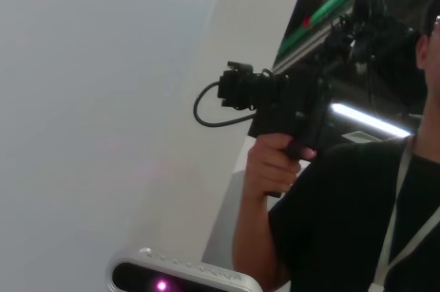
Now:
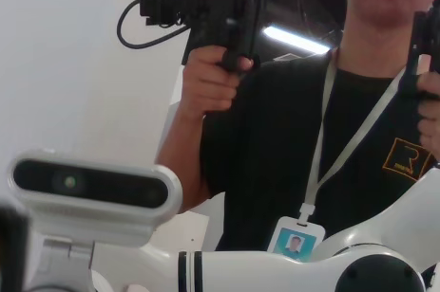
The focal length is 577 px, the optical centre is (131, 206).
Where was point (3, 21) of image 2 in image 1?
[94, 94]
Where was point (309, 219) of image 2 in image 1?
out of view
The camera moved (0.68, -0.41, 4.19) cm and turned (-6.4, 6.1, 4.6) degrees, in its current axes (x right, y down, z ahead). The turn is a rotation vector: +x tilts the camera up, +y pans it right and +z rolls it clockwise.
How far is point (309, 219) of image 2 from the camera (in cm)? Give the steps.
Match in image 1: out of view, so can't triangulate
Depth by eye: about 76.4 cm
